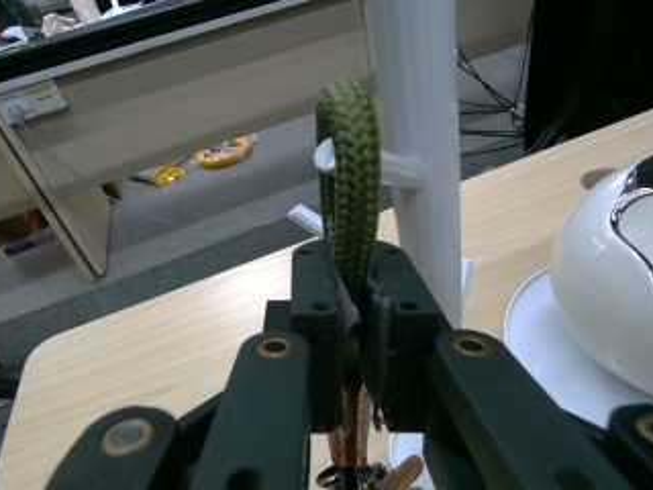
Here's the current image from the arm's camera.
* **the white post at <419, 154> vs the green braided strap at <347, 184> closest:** The green braided strap.
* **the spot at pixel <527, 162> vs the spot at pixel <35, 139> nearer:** The spot at pixel <527, 162>.
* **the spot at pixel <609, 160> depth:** 1.5 ft.
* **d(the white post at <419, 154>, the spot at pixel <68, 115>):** 4.8 ft.
